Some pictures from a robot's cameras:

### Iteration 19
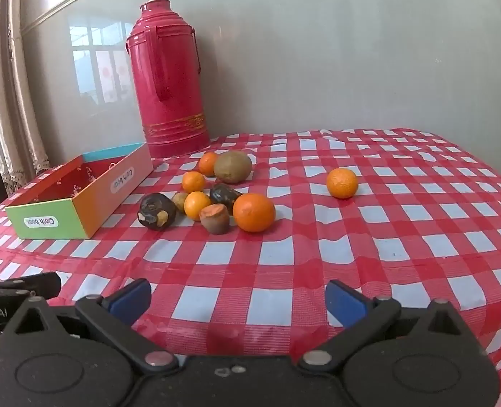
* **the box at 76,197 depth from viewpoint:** 26.4 cm.
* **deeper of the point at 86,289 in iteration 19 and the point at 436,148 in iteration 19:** The point at 436,148 in iteration 19.

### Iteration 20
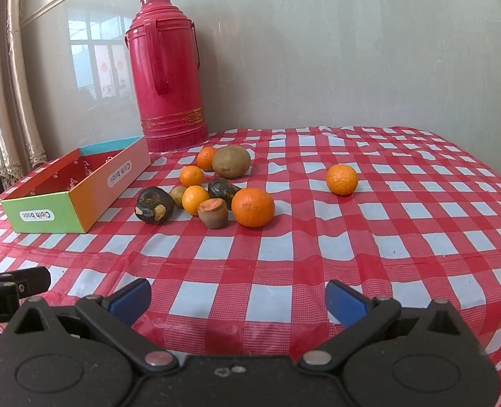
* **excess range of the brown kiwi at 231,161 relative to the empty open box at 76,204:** 9.2 cm.

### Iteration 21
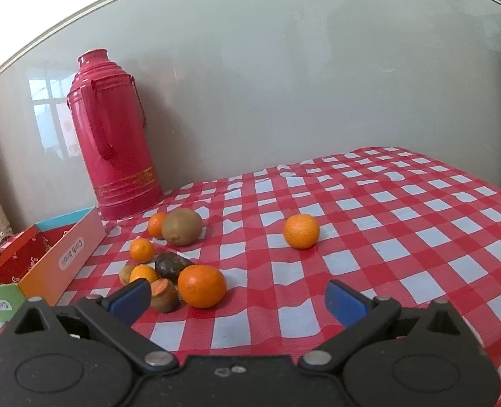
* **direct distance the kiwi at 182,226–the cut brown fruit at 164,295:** 12.2 cm.
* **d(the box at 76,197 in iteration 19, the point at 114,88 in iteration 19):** 51.1 cm.
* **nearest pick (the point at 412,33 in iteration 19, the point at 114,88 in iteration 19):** The point at 412,33 in iteration 19.
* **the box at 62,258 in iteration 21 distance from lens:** 28.4 cm.
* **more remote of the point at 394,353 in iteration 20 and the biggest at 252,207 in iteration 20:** The biggest at 252,207 in iteration 20.
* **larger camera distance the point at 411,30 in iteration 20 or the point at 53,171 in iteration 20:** The point at 411,30 in iteration 20.
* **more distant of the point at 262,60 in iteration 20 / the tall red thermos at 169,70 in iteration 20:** The point at 262,60 in iteration 20.
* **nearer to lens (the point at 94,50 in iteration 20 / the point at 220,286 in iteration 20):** The point at 220,286 in iteration 20.
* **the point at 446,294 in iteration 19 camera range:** 15.2 cm.
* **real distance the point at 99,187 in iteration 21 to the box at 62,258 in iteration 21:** 22.2 cm.
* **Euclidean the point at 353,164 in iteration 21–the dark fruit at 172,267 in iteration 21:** 41.4 cm.
